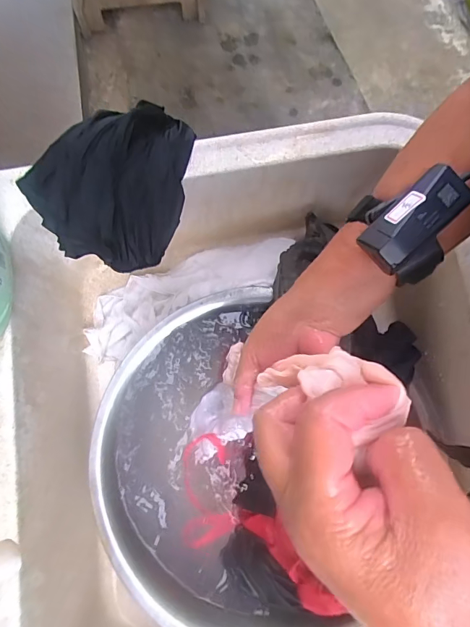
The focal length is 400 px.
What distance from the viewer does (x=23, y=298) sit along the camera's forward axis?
45.4cm

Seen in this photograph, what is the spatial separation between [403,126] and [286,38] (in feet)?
3.465

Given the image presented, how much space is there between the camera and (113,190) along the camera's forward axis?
0.419 m

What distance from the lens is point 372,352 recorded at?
47.4cm

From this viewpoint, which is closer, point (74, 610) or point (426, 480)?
point (426, 480)

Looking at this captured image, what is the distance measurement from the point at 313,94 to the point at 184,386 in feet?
3.716

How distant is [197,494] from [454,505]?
417 mm

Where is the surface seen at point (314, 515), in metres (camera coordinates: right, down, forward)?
(0.028, 0.072, 0.144)

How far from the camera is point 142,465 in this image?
0.509 meters

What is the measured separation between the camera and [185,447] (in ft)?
1.670

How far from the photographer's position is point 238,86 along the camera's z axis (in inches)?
49.53

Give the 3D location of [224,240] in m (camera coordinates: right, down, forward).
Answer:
(-0.017, -0.115, 0.633)

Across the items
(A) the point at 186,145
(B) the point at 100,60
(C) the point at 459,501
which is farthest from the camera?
(B) the point at 100,60

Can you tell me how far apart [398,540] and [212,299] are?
40.9 cm

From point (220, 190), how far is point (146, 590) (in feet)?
1.543

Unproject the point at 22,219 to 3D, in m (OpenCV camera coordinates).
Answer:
(-0.238, -0.105, 0.448)

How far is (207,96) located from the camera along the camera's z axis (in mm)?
1238

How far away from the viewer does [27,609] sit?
37.7cm

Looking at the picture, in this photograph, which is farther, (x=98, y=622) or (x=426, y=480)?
(x=98, y=622)

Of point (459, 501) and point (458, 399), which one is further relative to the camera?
point (458, 399)

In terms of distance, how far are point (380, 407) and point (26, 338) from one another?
40.8cm

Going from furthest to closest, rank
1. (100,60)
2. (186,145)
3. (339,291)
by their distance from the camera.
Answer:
(100,60), (186,145), (339,291)

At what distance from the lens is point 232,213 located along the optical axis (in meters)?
0.553
